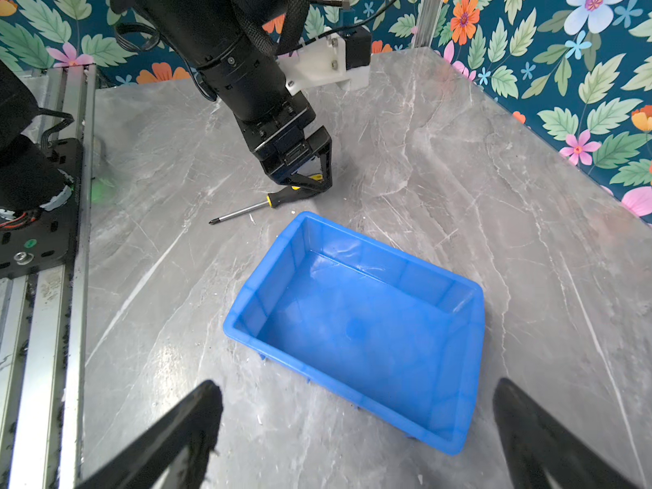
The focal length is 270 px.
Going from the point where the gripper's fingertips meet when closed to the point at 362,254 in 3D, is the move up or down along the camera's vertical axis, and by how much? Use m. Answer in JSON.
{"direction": "up", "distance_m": 0.038}

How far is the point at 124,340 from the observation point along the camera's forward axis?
282 millimetres

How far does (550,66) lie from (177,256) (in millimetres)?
654

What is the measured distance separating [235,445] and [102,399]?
122mm

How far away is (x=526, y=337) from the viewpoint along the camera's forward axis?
28.3cm

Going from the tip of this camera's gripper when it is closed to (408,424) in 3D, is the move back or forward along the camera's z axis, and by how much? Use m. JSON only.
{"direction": "forward", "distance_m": 0.095}

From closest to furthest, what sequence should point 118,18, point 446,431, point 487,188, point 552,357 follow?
point 446,431, point 552,357, point 487,188, point 118,18

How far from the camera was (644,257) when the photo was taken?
338mm

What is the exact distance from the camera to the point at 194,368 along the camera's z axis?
0.268 m

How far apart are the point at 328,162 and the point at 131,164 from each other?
11.59 inches

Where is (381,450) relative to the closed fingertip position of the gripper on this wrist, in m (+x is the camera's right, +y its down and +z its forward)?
(0.040, 0.115, 0.136)

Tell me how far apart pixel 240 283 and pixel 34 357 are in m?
0.179

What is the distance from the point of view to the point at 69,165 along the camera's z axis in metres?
0.396

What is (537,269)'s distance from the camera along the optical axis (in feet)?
1.075

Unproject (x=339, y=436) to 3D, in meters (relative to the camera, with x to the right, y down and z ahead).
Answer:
(0.013, 0.153, 0.238)

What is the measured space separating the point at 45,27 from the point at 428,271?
0.718 metres

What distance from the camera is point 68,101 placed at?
48.1 cm

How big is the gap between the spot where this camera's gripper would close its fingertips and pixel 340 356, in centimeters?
18.2

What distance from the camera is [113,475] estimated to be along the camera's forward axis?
6.7 cm

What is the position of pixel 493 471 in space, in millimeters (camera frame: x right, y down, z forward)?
(141, 178, 223)

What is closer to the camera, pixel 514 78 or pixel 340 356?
pixel 340 356

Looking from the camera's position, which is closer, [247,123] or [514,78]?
[247,123]

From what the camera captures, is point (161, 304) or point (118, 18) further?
point (118, 18)

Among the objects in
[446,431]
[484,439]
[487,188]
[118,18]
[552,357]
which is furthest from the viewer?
[118,18]

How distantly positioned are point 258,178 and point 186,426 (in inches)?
13.79

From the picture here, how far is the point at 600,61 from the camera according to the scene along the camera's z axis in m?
0.378

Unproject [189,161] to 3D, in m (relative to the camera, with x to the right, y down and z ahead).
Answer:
(-0.198, -0.116, 0.420)
